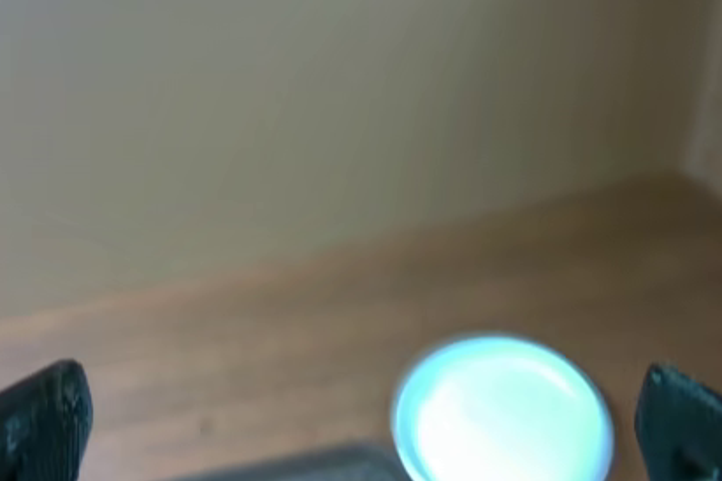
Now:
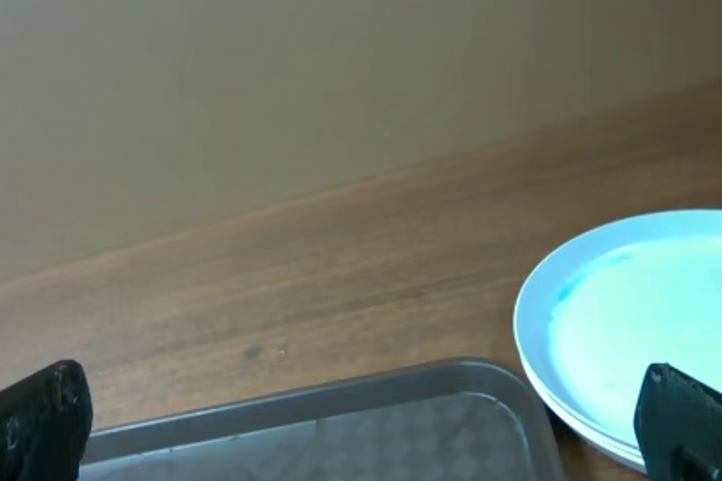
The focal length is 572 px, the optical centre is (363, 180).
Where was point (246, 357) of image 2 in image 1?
[200, 427]
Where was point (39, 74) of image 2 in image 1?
[0, 165]
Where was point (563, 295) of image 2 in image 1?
[424, 396]
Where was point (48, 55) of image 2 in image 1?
[10, 151]
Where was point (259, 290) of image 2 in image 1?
[200, 364]
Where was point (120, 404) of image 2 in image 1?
[100, 467]
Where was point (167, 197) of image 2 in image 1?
[107, 265]
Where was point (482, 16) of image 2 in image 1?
[381, 150]
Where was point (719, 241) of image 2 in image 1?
[519, 362]
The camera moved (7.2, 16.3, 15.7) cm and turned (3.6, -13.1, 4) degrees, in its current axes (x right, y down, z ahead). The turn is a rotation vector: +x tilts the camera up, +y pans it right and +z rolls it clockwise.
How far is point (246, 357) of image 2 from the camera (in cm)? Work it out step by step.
In image 1: (200, 427)
Lens distortion: small
Without the rotation = (200, 427) rotated by (-3.6, 13.1, -4) degrees = (351, 468)
Parallax in y = 468 − 357 = 111 px
Pixels from centre = 468 − 180 = 288 px
Depth = (focal length × move down − pixels from centre × move ahead) / parallax = (572 × 16.3 − 288 × 15.7) / 111 = (9323.6 − 4521.6) / 111 = 4802 / 111 = 43.3 cm
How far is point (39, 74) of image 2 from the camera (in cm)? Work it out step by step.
In image 1: (0, 165)
Lens distortion: small
Without the rotation = (0, 165) rotated by (-3.6, 13.1, -4) degrees = (163, 219)
Parallax in y = 219 − 74 = 145 px
Pixels from centre = 219 − 180 = 39 px
Depth = (focal length × move down − pixels from centre × move ahead) / parallax = (572 × 16.3 − 39 × 15.7) / 145 = (9323.6 − 612.3) / 145 = 8711.3 / 145 = 60.1 cm
